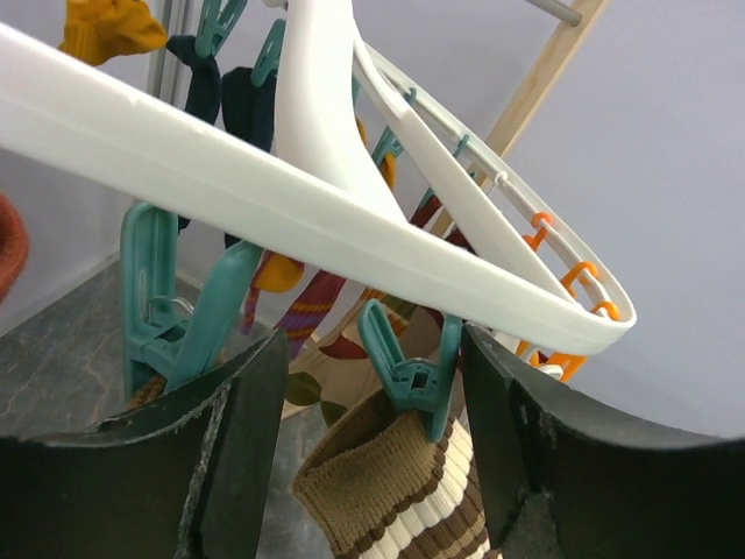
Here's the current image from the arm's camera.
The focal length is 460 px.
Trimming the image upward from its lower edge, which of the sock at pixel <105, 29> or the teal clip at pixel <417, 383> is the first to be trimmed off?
The teal clip

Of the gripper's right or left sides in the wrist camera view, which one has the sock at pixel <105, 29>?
Left

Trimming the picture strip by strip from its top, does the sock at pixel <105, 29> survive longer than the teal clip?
No

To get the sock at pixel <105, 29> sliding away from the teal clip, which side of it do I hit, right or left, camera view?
Right

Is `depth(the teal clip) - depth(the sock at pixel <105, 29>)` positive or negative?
Negative

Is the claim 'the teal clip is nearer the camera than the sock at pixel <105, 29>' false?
No

